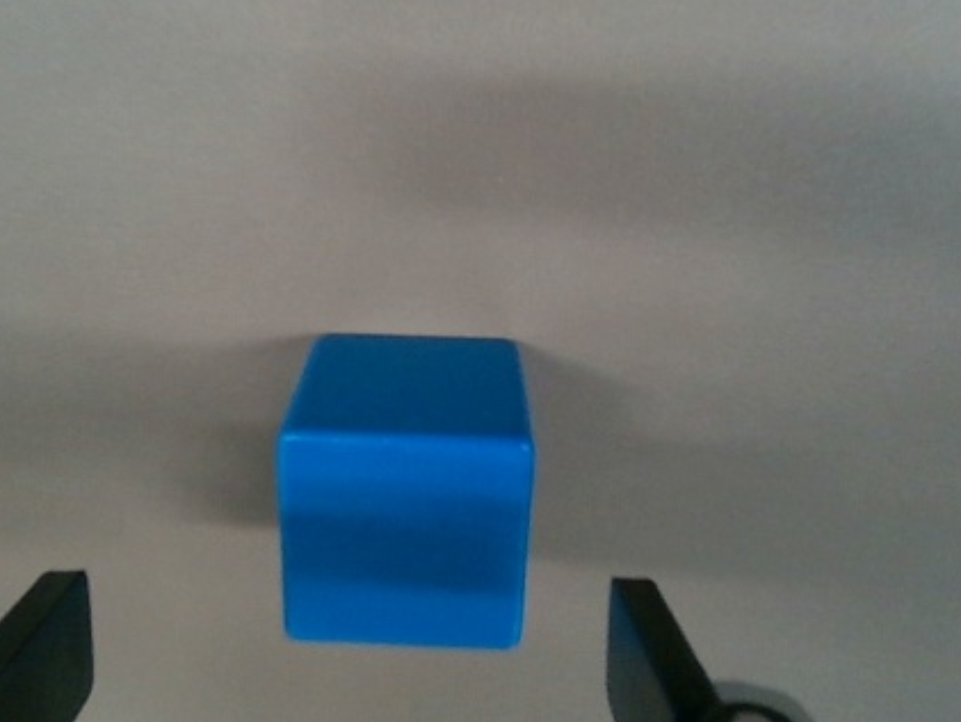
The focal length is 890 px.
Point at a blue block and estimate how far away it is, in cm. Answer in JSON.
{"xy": [407, 432], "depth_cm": 16.5}
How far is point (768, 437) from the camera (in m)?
0.212
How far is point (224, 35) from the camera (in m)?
0.186
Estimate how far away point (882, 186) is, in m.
0.192
